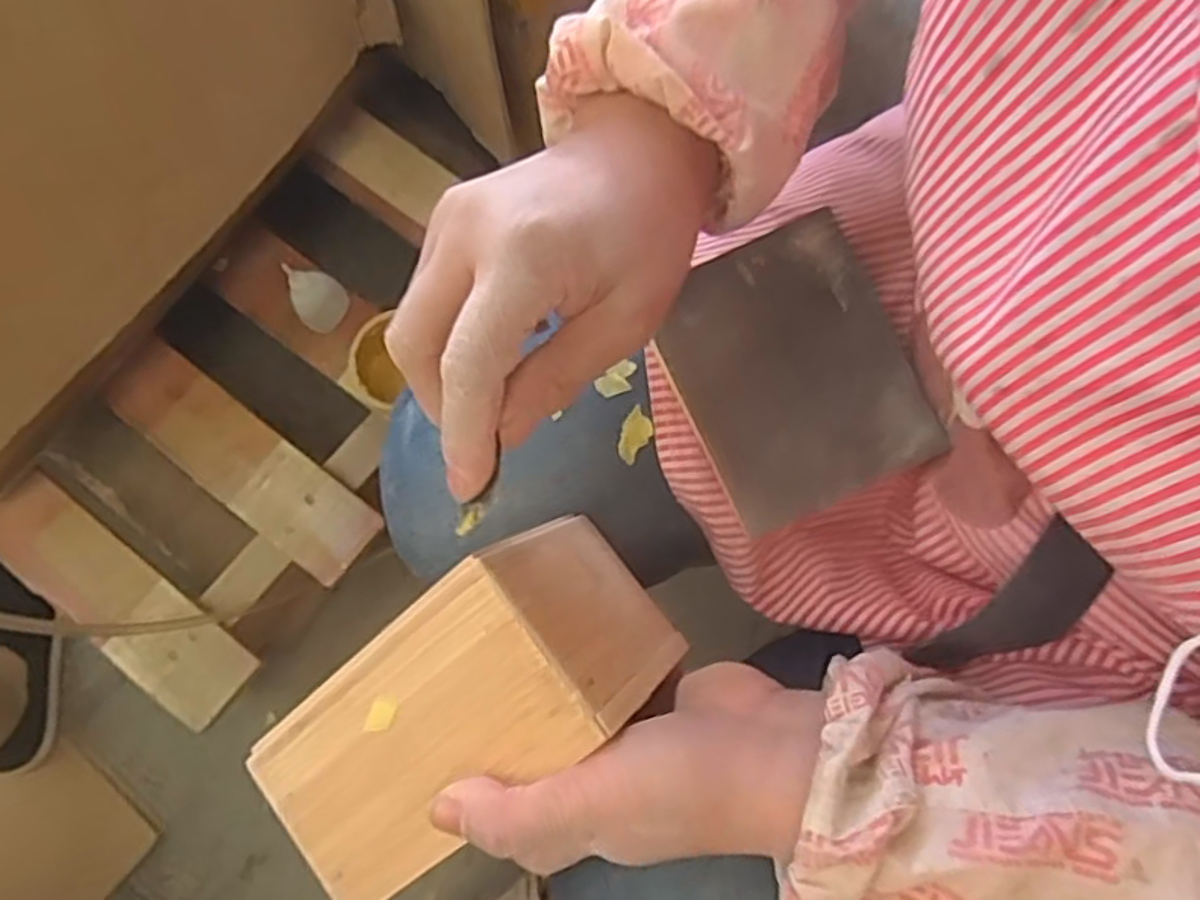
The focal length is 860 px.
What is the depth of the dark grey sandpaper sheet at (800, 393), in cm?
38.2
